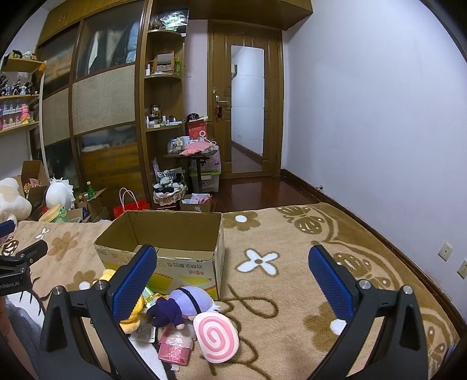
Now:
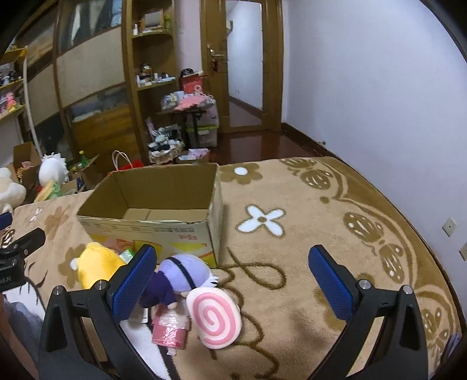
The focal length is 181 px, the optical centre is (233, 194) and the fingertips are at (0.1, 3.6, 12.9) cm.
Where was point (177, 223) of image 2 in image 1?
[188, 260]
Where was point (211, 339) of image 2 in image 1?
[213, 354]
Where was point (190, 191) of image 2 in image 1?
[196, 234]
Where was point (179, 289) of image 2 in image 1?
[186, 313]
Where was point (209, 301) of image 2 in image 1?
[213, 323]
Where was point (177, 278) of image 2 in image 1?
[185, 304]
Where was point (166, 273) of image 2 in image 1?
[176, 300]
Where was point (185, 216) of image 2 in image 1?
[193, 255]
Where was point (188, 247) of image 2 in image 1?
[196, 280]
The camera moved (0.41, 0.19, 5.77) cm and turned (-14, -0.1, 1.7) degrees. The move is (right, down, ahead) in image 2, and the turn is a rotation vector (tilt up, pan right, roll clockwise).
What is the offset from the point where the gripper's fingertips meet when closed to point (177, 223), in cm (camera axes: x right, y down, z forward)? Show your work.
Same point in image 1: (188, 260)
Lens distortion: small
With the camera's turn undone = (188, 260) rotated by (14, 0.1, -1.7) degrees = (192, 214)
Disparity in x = 192 - 177 = 15 px
Pixels from centre = 192 - 233 = -41 px
Depth = (focal length * move right - pixels from centre * move ahead) / disparity = (181 * 0.41 - (-41) * 5.77) / 15 = (74.21 - (-236.57)) / 15 = 310.78 / 15 = 20.7 cm
Right of the camera: about -6.6 cm
Down from the camera: about 3.5 cm
From the fingertips = (right, down, depth) - fingertips = (-6.6, 3.5, 20.7) - (0.1, 3.6, 12.9) = (-6.7, -0.1, 7.8) cm
Would the fingertips close on that exact spot? no
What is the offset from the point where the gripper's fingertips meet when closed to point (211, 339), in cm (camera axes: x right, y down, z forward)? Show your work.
Same point in image 1: (213, 354)
Lens distortion: too large to triangulate
Depth: about 15.1 cm
Right of the camera: about -2.4 cm
Down from the camera: about 16.1 cm
From the fingertips = (right, down, depth) - fingertips = (-2.4, 16.1, 15.1) - (0.1, 3.6, 12.9) = (-2.5, 12.5, 2.2) cm
Would the fingertips close on that exact spot? no
